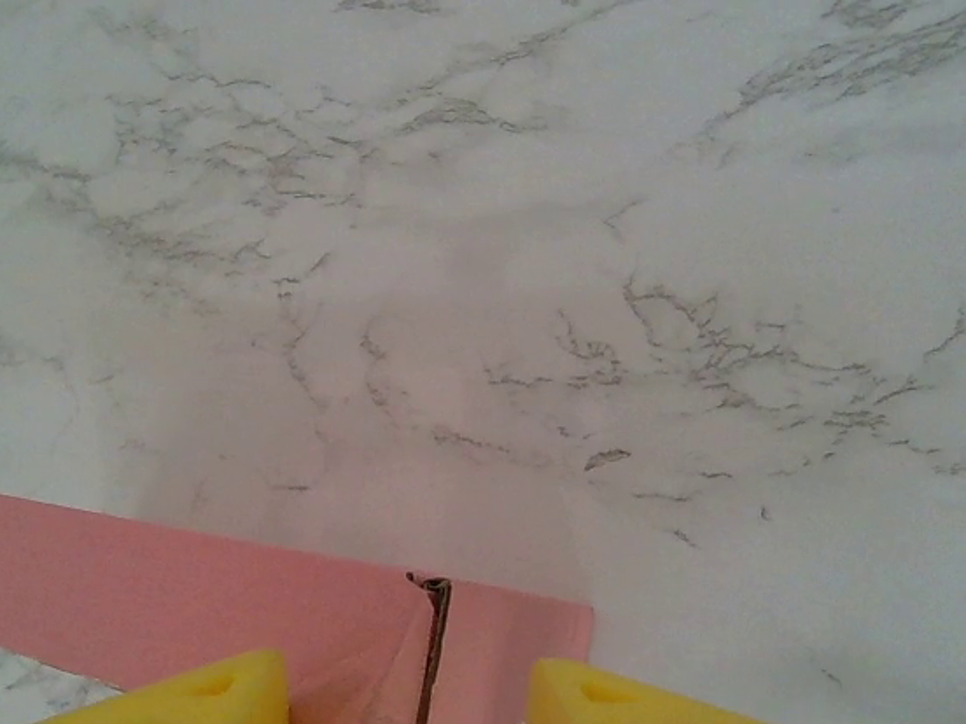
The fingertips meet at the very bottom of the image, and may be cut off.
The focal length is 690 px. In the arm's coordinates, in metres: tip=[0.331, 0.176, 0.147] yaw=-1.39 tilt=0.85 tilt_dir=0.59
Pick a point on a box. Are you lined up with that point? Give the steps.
Box: pixel (109, 577)
Where the gripper would land if it went straight down: (594, 674)
Gap right in the image: about -0.072 m
Gap up in the image: about 0.019 m
Image right, in the arm's axes = (cos(yaw), sin(yaw)) = (cos(-1.39), sin(-1.39)) = (0.180, -0.984)
Image up, in the arm's axes = (-sin(yaw), cos(yaw)) = (0.984, 0.180)
Move = gap right * image right + gap up * image up = -0.072 * (0.180, -0.984) + 0.019 * (0.984, 0.180) = (0.006, 0.074) m
Goal = tip + move = (0.331, 0.176) + (0.006, 0.074) = (0.337, 0.250) m
Distance to move = sqrt(0.006^2 + 0.074^2) = 0.074 m
Lined up (within 0.02 m)? 0.074 >= 0.02, so no
